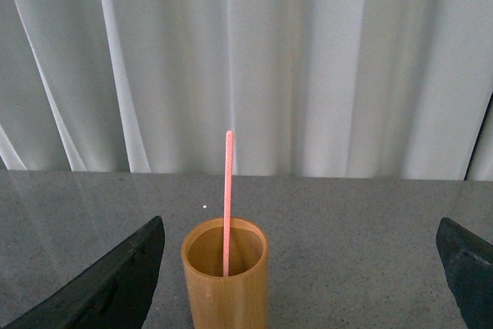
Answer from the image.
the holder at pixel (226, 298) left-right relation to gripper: left
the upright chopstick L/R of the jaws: left
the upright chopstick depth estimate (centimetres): 33.6
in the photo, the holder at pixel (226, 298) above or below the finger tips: below
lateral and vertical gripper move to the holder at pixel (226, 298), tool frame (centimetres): left by 4.3, then down by 18.7
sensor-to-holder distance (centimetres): 29.0
